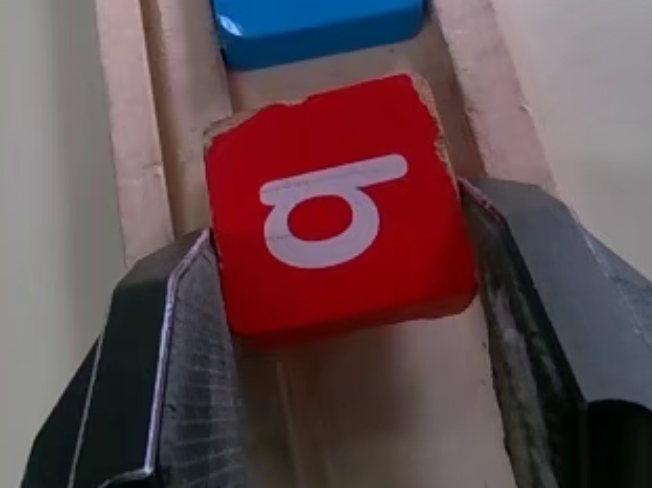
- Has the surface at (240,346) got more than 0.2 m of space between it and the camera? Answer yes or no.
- No.
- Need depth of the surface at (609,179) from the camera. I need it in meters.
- Approximately 0.123 m.
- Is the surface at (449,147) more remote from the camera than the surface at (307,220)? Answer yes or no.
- Yes.
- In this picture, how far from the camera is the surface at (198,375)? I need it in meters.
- Approximately 0.080 m.
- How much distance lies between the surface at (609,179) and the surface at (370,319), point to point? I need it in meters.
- Approximately 0.049 m.
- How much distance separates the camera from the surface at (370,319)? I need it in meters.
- Approximately 0.095 m.
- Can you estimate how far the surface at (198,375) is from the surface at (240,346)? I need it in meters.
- Approximately 0.034 m.
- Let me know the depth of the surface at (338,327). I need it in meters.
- Approximately 0.095 m.
